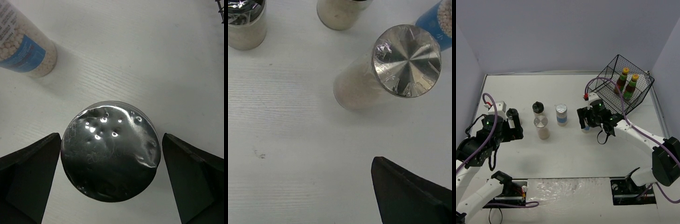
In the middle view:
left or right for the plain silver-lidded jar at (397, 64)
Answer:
It's right for the plain silver-lidded jar at (397, 64).
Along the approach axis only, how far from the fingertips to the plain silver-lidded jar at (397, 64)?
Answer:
Still 11.1 centimeters.
